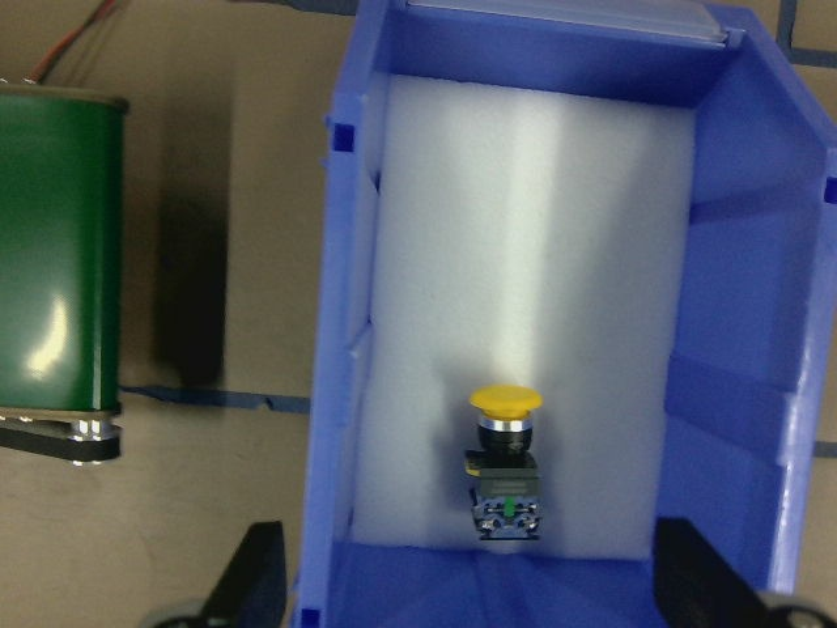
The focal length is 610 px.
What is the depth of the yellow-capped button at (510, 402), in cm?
31.8
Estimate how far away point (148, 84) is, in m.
0.360
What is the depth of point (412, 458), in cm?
34.7
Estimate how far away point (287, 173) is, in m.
0.366
